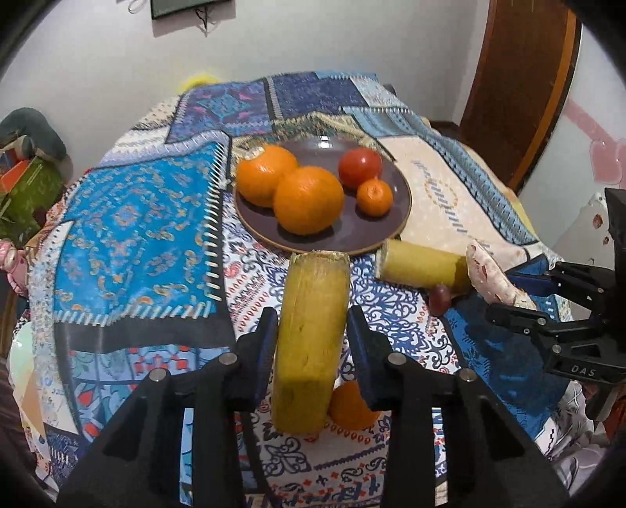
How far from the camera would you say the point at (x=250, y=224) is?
22cm
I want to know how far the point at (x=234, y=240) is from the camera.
21cm
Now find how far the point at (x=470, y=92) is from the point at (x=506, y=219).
205cm
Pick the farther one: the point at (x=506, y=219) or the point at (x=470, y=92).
The point at (x=470, y=92)
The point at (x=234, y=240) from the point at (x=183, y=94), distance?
46cm
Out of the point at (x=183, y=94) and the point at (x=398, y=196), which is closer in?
The point at (x=398, y=196)
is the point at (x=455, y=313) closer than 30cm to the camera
Yes
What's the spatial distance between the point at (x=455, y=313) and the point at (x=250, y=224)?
21cm
